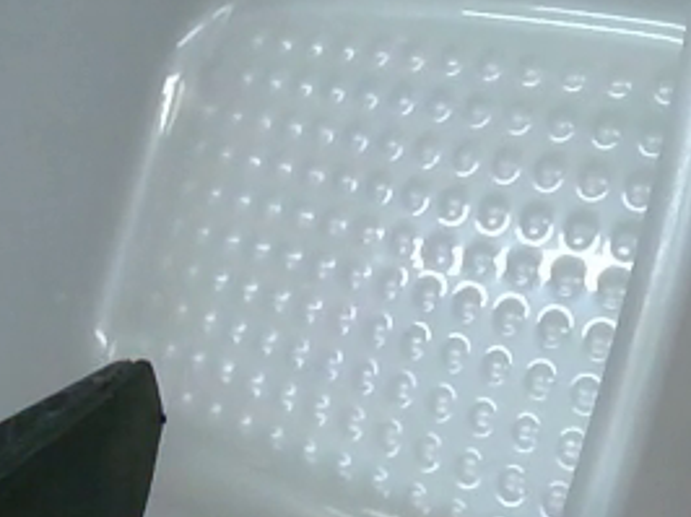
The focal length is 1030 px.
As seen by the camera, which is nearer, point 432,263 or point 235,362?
point 432,263

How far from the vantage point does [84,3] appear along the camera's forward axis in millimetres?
442

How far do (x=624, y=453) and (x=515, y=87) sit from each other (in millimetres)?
213

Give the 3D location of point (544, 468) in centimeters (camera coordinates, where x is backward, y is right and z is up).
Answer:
(-33.8, 6.7, -7.1)

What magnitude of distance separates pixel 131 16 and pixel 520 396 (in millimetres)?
241

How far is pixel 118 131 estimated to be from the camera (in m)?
0.470

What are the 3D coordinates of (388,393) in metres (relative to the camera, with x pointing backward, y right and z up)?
(-0.382, 0.017, -0.050)

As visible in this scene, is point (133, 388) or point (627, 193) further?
point (627, 193)

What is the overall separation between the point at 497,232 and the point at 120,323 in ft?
0.644

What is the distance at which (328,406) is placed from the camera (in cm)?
39.8

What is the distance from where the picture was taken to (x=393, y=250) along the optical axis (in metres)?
0.392

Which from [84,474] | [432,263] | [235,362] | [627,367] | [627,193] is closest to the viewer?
[84,474]

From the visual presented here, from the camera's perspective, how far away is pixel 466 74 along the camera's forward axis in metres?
0.386

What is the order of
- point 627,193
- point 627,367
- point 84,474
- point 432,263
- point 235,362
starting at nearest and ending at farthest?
point 84,474
point 627,367
point 627,193
point 432,263
point 235,362

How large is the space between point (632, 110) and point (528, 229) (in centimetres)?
5.5

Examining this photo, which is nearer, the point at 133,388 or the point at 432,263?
the point at 133,388

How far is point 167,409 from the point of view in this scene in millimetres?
451

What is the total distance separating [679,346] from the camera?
7.31 inches

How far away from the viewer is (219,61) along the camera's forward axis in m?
0.471

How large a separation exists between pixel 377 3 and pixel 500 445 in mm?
185

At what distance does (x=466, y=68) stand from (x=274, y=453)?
6.60 inches

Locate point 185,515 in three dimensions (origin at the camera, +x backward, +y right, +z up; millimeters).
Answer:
(-404, -61, -99)

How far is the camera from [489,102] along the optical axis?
0.378 metres
